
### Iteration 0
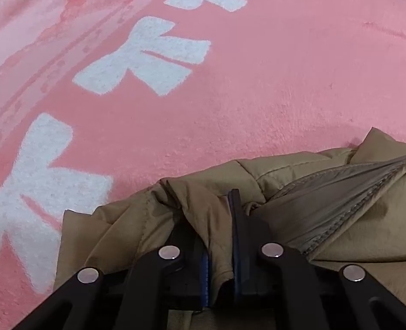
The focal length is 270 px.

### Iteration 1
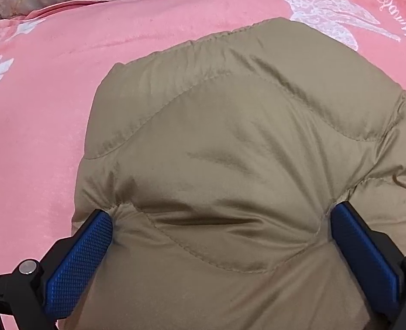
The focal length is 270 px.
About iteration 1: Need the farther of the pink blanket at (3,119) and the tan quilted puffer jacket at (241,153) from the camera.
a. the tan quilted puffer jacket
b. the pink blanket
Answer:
b
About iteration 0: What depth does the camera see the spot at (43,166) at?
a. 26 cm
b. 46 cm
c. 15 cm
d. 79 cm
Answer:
c
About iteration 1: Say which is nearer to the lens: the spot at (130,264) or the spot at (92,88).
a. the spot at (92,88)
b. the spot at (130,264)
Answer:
b
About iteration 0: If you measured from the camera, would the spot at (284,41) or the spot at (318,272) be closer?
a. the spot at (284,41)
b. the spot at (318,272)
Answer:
b
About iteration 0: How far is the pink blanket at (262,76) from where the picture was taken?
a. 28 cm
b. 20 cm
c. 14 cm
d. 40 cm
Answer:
b
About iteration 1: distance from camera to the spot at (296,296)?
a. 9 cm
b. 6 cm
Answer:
a
